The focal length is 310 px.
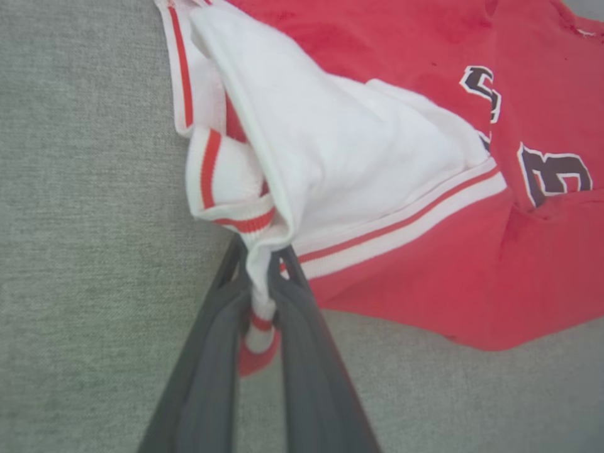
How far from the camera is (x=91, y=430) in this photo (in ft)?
0.352

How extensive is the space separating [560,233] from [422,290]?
11.0 centimetres

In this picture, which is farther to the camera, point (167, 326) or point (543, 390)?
point (543, 390)

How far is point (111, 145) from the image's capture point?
12.4 centimetres

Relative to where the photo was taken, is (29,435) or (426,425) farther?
(426,425)

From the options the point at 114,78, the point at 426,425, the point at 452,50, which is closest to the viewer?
the point at 114,78

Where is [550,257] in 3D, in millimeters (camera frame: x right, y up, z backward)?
(148, -18, -193)

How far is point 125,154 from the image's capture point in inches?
4.93

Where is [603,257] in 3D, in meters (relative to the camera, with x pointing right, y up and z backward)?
(0.197, -0.020, -0.210)

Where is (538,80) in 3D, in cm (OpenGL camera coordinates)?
(17.4, 10.8, -23.1)

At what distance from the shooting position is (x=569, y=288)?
0.645 feet

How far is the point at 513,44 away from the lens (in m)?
0.231

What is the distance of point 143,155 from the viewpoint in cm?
12.7

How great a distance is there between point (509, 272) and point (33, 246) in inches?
9.08

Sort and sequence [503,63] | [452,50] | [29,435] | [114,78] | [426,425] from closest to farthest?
[29,435] < [114,78] < [426,425] < [452,50] < [503,63]

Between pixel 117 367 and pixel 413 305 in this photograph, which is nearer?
pixel 117 367

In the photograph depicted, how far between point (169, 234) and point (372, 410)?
0.410 ft

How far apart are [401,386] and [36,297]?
16.5cm

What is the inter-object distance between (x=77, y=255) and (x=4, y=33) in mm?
107

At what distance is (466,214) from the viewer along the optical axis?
0.153 m

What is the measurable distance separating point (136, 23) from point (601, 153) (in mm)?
322

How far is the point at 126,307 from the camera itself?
0.116 m

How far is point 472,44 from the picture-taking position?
0.646 ft
